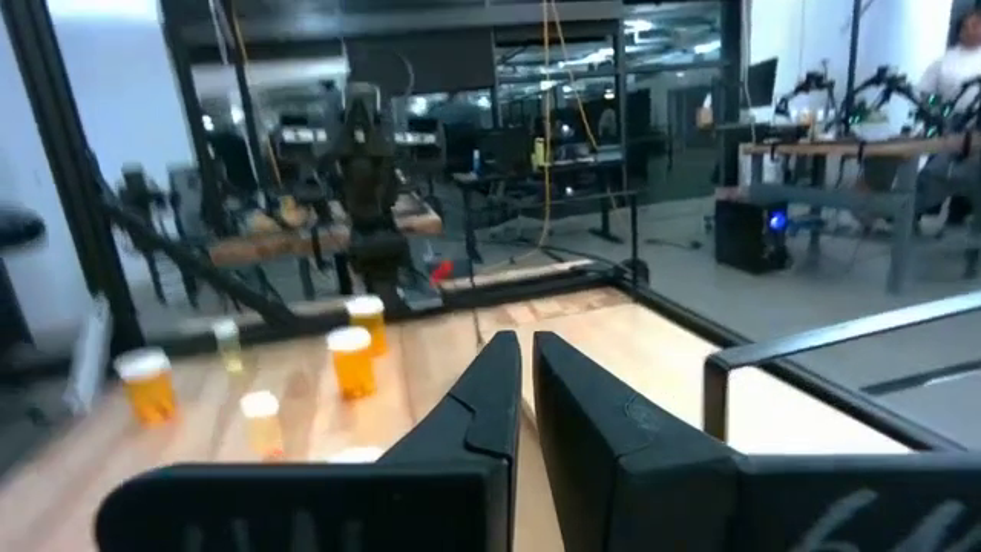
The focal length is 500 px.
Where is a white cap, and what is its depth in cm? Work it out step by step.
Position in the image: (348, 339)
Edges: (327, 339), (370, 339)
Apparent size = 370 - 327 = 43 px
Actual size ~ 4.8 cm
Depth = focal length * actual size / apparent size = 500 * 4.8 / 43 = 55.8 cm
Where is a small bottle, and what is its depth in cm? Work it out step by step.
Position in the image: (223, 328)
Edges: (222, 321), (238, 371)
Apparent size = sqrt((238 - 222)**2 + (371 - 321)**2) = 52 px
Actual size ~ 6.8 cm
Depth = focal length * actual size / apparent size = 500 * 6.8 / 52 = 65.4 cm
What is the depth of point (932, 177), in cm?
283.4
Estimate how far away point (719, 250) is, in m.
3.741
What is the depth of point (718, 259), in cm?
381.1
